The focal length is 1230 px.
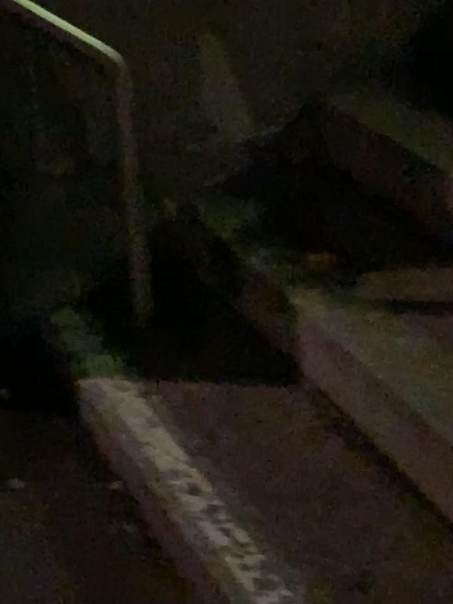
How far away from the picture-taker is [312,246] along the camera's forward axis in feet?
7.41

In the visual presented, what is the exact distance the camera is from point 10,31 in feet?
6.91

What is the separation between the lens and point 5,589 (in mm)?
1889

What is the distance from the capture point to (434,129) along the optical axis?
2.23 meters

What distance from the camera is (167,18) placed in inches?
88.6

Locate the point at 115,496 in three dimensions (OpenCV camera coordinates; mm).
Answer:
(-182, 315, 2042)

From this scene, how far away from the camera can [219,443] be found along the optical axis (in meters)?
1.99

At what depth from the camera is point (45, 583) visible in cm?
189

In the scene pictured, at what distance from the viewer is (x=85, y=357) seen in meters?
2.25

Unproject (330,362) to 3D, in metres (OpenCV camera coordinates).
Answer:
(0.17, 0.10, 1.98)

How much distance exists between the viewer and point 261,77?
94.9 inches
